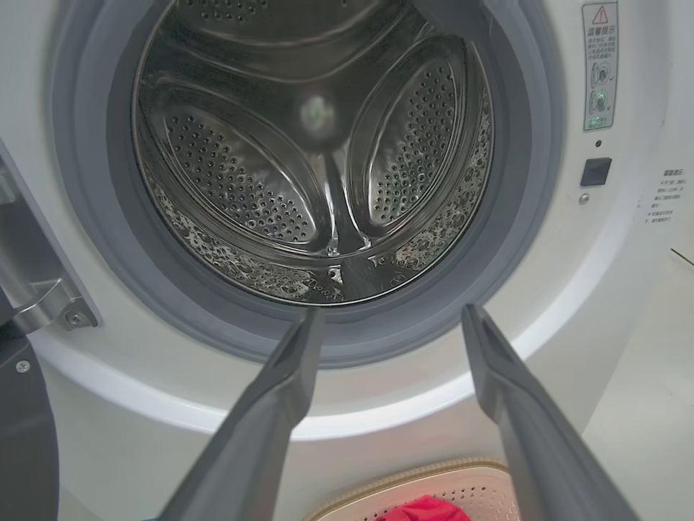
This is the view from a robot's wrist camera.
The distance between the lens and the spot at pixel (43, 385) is 22.2 centimeters.
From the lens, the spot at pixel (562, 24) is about 18.9 centimeters away.
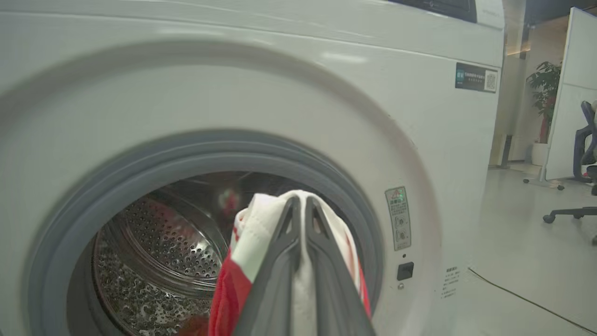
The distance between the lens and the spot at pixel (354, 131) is 20.3 centimeters.
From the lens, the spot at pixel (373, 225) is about 23.5 centimeters away.
